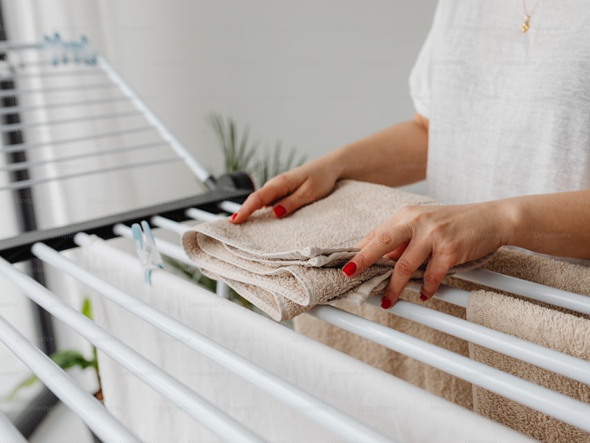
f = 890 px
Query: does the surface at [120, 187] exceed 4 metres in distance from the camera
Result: No.
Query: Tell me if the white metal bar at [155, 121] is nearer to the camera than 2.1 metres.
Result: Yes.
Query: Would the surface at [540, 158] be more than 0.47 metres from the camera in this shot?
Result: Yes.
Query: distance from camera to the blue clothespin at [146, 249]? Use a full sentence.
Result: The blue clothespin at [146, 249] is at a depth of 0.97 metres.
